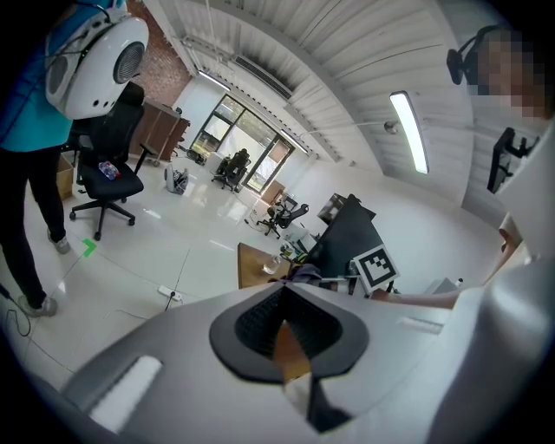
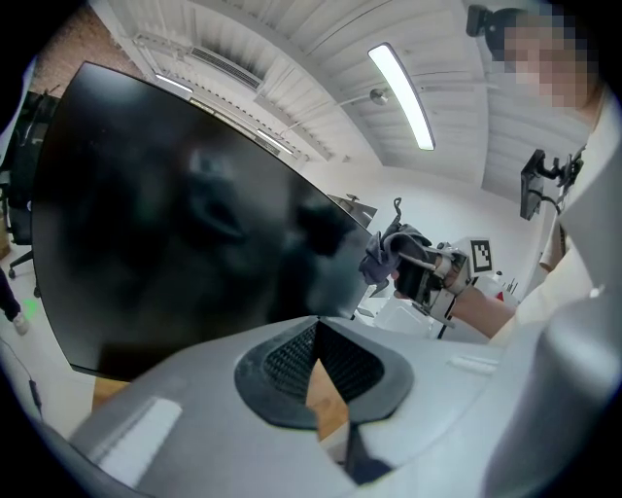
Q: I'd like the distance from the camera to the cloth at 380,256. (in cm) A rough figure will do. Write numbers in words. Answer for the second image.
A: twenty centimetres
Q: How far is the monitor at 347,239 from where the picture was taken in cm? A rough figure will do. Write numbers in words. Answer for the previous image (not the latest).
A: thirty-one centimetres
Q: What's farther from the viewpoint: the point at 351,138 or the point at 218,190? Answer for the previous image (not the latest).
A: the point at 218,190
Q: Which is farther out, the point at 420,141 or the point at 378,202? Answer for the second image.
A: the point at 378,202
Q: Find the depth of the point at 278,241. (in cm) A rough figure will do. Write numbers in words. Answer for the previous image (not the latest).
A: two hundred ninety-one centimetres
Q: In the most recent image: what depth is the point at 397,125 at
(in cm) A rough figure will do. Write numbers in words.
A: one hundred fifty-eight centimetres
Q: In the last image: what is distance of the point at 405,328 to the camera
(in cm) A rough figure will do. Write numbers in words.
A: sixty-eight centimetres
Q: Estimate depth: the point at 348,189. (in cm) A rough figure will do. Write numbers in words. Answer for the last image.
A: two hundred ninety-four centimetres
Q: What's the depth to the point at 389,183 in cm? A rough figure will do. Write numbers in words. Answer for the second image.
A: two hundred thirty-one centimetres
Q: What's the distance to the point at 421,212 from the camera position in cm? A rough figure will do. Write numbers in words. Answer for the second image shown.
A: one hundred eighty-three centimetres
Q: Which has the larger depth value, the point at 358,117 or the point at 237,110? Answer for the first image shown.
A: the point at 237,110
